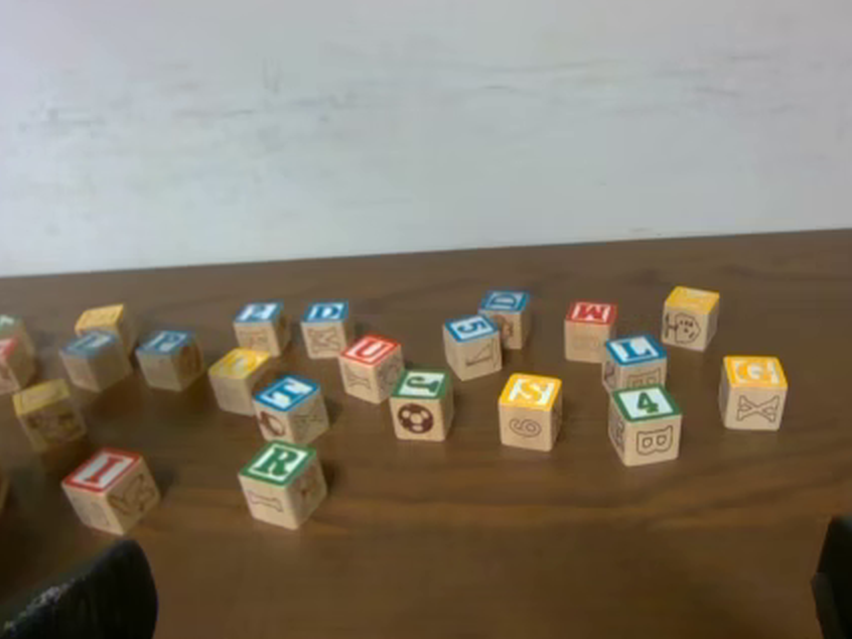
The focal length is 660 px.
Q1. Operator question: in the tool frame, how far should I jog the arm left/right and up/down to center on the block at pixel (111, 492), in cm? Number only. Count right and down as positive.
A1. [-18.2, 13.0]

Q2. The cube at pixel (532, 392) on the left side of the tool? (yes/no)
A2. no

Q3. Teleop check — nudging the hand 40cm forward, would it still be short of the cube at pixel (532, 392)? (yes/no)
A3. no

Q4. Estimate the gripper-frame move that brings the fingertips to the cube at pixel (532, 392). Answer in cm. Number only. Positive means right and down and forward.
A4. [3.2, 10.0, 24.9]

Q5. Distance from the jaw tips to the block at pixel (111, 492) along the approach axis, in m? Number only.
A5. 0.195

